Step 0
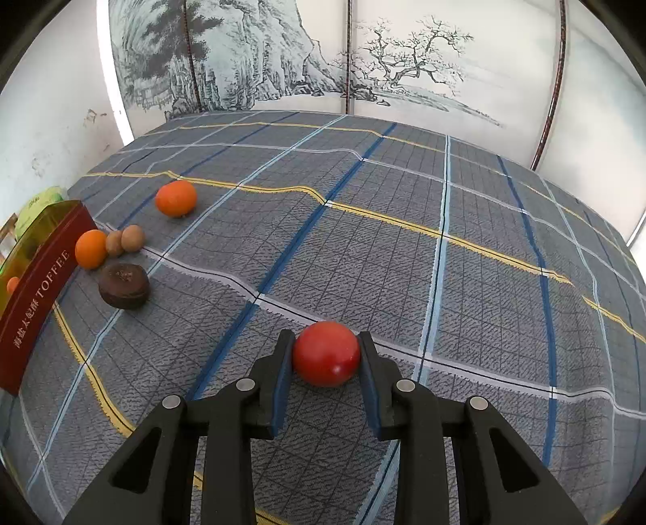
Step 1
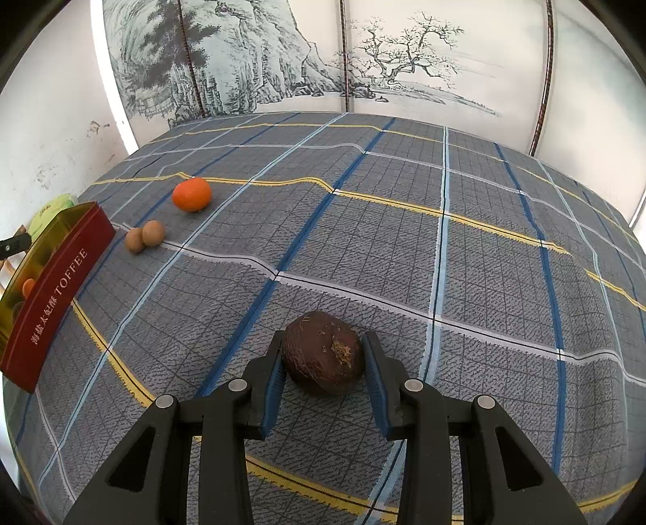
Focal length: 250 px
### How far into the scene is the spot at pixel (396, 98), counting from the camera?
478 millimetres.

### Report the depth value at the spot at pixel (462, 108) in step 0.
402 millimetres.

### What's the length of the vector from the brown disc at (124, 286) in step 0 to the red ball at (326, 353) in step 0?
139 millimetres.

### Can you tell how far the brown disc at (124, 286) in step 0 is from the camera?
127 millimetres.

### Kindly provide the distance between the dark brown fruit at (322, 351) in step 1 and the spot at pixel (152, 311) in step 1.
134 millimetres.

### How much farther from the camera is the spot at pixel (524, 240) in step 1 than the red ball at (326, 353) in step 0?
73 millimetres.

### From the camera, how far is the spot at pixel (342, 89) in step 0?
497 millimetres.

